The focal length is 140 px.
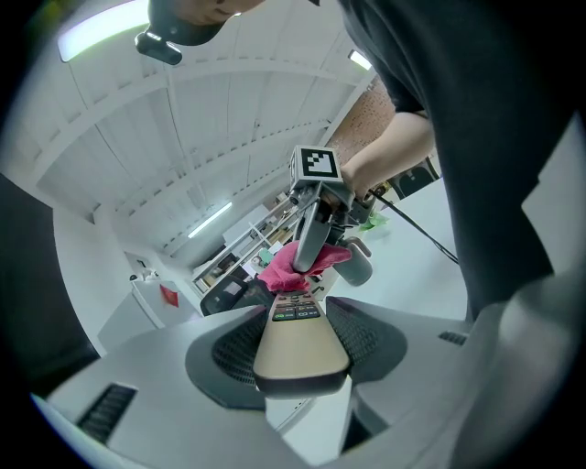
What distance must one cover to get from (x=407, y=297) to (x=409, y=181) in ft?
3.973

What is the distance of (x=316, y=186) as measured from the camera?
186 mm

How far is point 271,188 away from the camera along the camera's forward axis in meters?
4.447

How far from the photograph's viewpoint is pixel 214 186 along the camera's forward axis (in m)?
2.620

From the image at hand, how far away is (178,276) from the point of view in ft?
7.628

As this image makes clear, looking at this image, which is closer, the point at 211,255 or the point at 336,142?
the point at 211,255

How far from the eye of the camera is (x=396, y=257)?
495 mm

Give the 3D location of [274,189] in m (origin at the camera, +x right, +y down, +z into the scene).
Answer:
(-0.686, -1.426, 4.472)

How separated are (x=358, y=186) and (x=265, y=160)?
3731 millimetres

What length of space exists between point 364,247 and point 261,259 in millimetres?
1505

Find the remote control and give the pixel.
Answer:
(296, 315)

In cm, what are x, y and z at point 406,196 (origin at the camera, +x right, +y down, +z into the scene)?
(110.0, -34.5, 111.2)

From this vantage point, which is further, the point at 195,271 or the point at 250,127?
the point at 195,271

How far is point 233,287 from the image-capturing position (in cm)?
85.2

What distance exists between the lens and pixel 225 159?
2.180 m

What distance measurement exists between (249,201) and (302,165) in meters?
4.196

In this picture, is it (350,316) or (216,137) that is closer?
(350,316)

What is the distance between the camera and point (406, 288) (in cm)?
34.9
